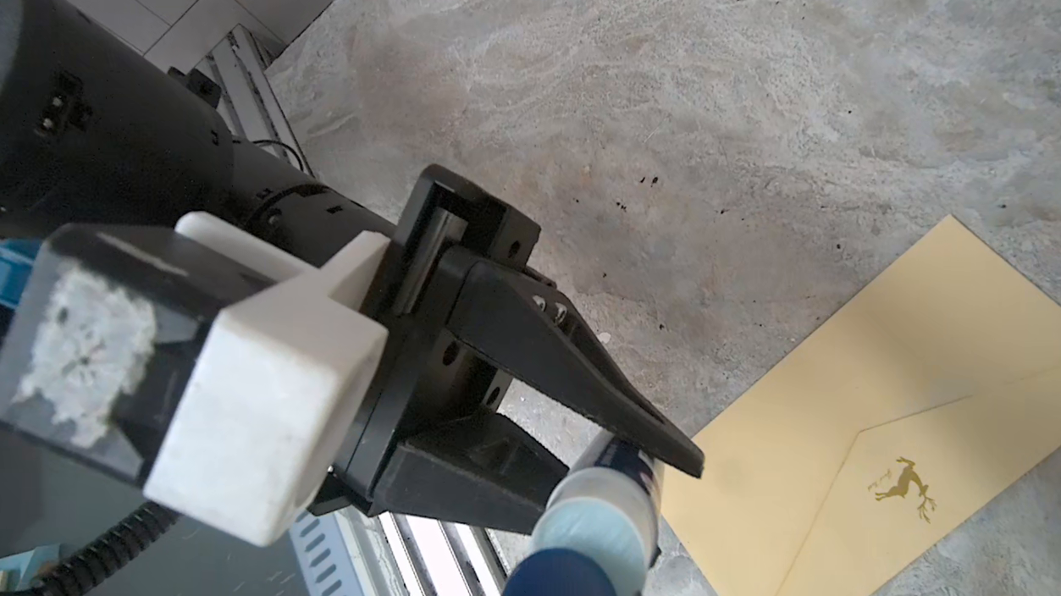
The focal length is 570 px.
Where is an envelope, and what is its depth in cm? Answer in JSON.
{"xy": [949, 377], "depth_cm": 29.4}
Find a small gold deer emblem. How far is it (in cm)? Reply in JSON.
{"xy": [909, 479], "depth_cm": 29.0}
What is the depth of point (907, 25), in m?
0.344
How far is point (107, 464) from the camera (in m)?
0.082
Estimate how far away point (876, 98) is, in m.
0.341
